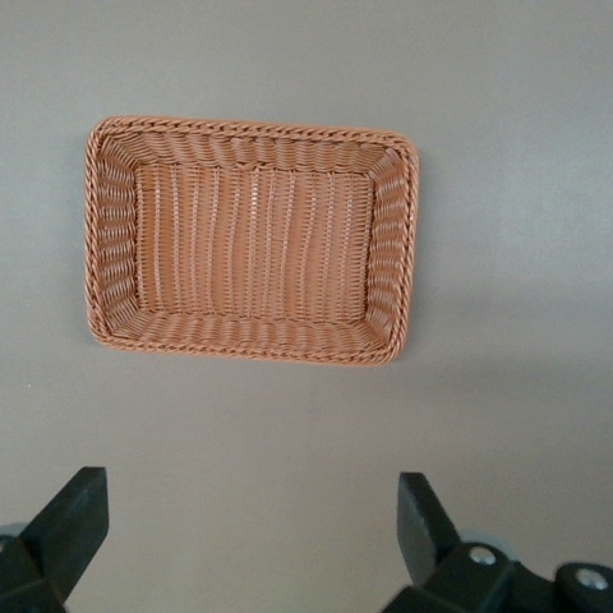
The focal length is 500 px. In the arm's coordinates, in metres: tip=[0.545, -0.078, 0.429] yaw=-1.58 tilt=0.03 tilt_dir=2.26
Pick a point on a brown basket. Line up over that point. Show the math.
Brown basket: at (243, 239)
Going straight down, the gripper lands at: (284, 327)
Offset right in the image: about -0.046 m
Offset up in the image: about 0.104 m
Image right, in the arm's axes = (cos(yaw), sin(yaw)) = (cos(-1.58), sin(-1.58)) = (-0.009, -1.000)
Image up, in the arm's axes = (-sin(yaw), cos(yaw)) = (1.000, -0.009)
Move = offset right * image right + offset up * image up = -0.046 * (-0.009, -1.000) + 0.104 * (1.000, -0.009) = (0.104, 0.045) m
New position = tip + move = (0.545, -0.078) + (0.104, 0.045) = (0.649, -0.033) m
Length of the move = sqrt(0.104^2 + 0.045^2) = 0.113 m
Lined up before the move (within 0.02 m)? 0.113 >= 0.02, so no
